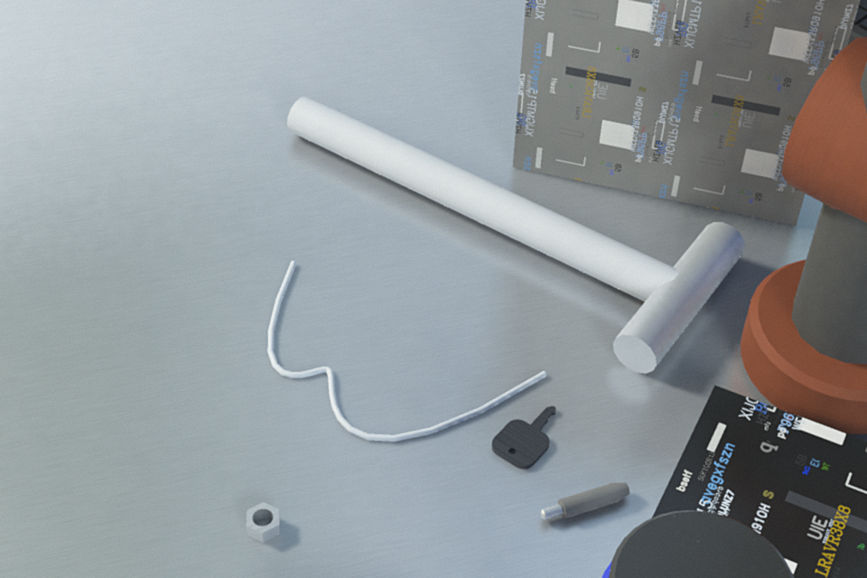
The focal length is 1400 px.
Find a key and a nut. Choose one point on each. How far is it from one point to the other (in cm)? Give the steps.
Key: pixel (523, 441), depth ≈ 73.5 cm
Nut: pixel (261, 514), depth ≈ 69.8 cm
Difference in the image plane ≈ 13.7 cm
Depth difference = 73.5 - 69.8 = 3.7 cm
Total distance = √(difference in the image plane² + depth difference²) = √(13.7² + 3.7²) = 14.2 cm
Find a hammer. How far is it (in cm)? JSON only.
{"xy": [545, 231], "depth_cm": 81.9}
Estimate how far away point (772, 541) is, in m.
0.669
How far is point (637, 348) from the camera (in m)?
0.761
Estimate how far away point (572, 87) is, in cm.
83.3
